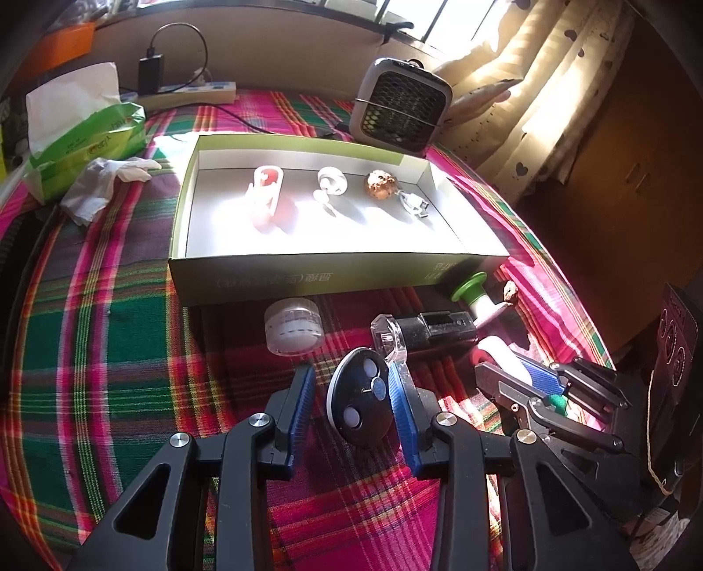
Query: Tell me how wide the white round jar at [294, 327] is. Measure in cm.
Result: 2.6 cm
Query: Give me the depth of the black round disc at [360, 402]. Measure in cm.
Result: 10.9 cm
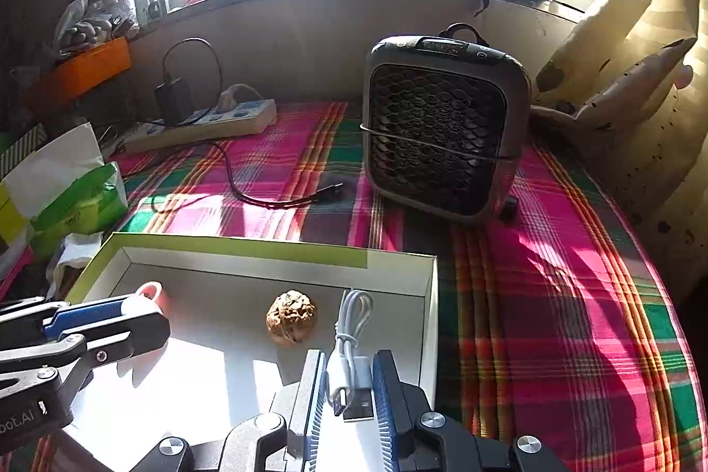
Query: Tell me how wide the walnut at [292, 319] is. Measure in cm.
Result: 2.6 cm
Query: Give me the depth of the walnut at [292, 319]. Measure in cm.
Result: 15.9 cm
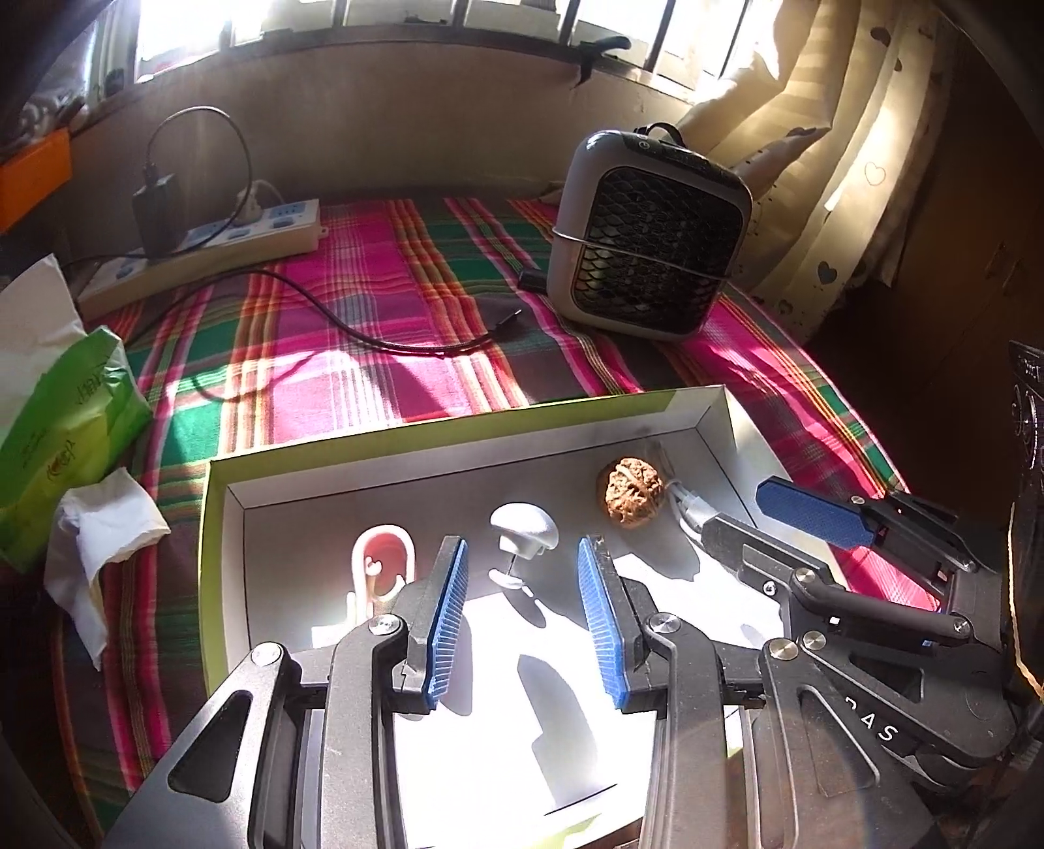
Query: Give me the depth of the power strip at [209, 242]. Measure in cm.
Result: 22.5 cm
